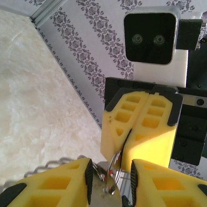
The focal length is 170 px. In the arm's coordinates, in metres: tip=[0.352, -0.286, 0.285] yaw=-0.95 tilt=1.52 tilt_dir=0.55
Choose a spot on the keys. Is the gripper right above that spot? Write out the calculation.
Keys: at (116, 166)
Going straight down, the gripper lands at: (112, 166)
Gap right in the image ≈ 0.005 m
Gap up in the image ≈ 0.004 m
Image right, in the arm's axes = (cos(yaw), sin(yaw)) = (cos(-0.95), sin(-0.95)) = (0.582, -0.813)
Image up, in the arm's axes = (-sin(yaw), cos(yaw)) = (0.813, 0.582)
Move = gap right × image right + gap up × image up = 0.005 × (0.582, -0.813) + 0.004 × (0.813, 0.582) = (0.006, -0.002) m
New position = tip + move = (0.352, -0.286) + (0.006, -0.002) = (0.358, -0.288) m
Length of the move = √(0.006² + (-0.002)²) = 0.006 m
Lined up (within 0.02 m)? 0.006 < 0.02, so yes
